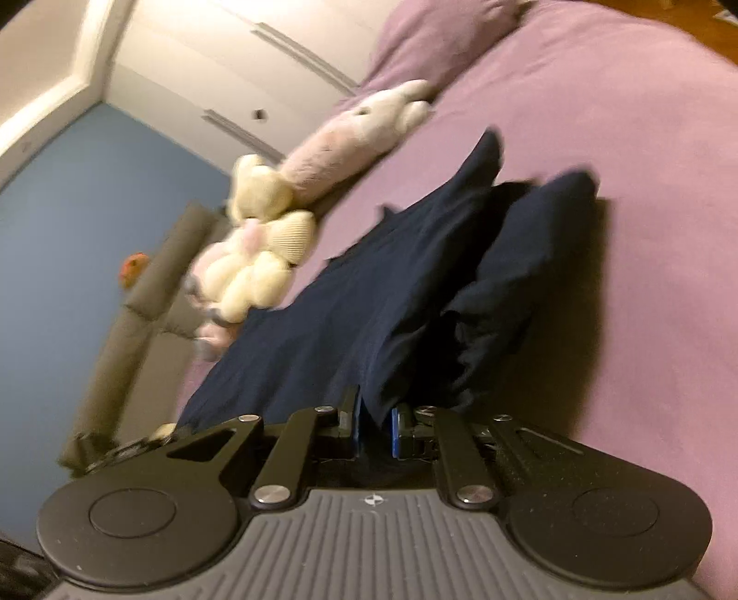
The point at [342, 35] vs the point at [592, 288]: is the first one farther from the camera?
=> yes
The point at [109, 244] vs the point at [366, 221]: is the first one farther from the camera?
=> yes
how far away is the point at [115, 141] from the camera in this shot
(in m) Reply in plain English.
=> Depth: 1.89 metres.
What depth does the camera see the point at [120, 163] at? (in m) Reply in plain English.
=> Approximately 1.90 metres.
